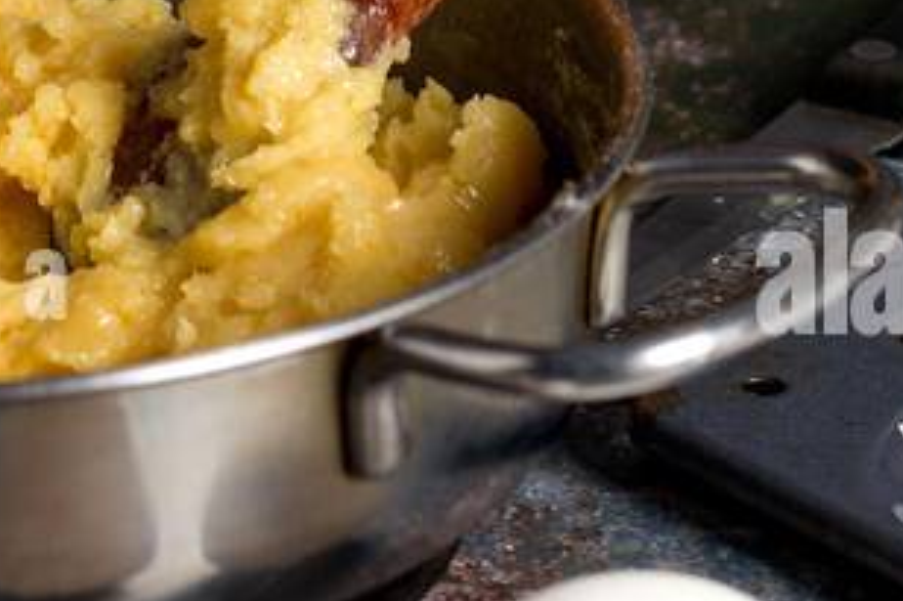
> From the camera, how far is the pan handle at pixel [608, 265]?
0.867 m
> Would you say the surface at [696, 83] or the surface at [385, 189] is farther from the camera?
the surface at [696, 83]
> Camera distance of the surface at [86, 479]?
0.798 m
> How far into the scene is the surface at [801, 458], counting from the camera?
0.894 m
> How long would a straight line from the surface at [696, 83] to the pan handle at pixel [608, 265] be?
0.177 m
